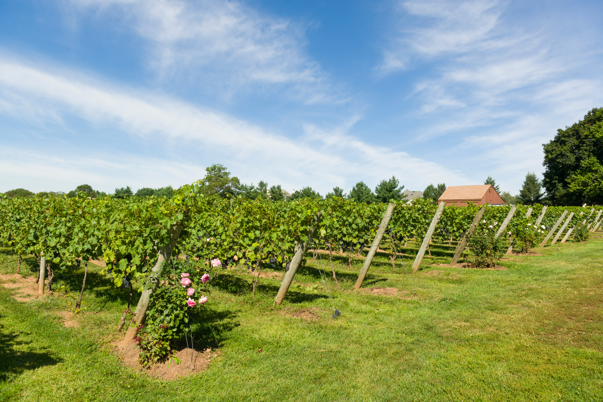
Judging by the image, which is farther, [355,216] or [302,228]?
[355,216]

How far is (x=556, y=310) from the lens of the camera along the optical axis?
5301 millimetres

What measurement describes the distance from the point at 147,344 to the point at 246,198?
19.7 feet

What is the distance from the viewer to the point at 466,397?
9.26 ft

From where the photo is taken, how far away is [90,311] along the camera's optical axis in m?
5.23

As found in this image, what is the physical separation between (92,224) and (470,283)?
28.4ft

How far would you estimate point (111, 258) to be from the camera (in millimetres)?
4234

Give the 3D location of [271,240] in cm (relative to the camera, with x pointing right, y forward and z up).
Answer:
(-67, 657, -89)

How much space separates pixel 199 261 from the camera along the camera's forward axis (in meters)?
3.79

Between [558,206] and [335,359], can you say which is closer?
[335,359]

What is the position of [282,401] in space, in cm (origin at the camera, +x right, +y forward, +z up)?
(-18, 284, -195)

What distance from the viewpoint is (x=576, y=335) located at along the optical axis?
4.16 metres

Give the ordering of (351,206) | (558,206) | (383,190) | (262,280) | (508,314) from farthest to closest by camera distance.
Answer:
(383,190)
(558,206)
(351,206)
(262,280)
(508,314)

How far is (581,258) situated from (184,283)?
1374 cm

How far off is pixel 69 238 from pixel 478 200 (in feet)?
173

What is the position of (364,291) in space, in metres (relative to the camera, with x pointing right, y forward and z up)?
(1.49, 6.92, -2.14)

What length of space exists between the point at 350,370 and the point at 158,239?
2855mm

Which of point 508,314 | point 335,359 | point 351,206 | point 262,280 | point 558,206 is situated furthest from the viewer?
point 558,206

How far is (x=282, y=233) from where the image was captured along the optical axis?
6273 mm

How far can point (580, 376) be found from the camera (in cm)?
306

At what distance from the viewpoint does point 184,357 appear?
351cm

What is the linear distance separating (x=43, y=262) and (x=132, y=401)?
199 inches

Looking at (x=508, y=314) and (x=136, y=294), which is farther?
(x=136, y=294)
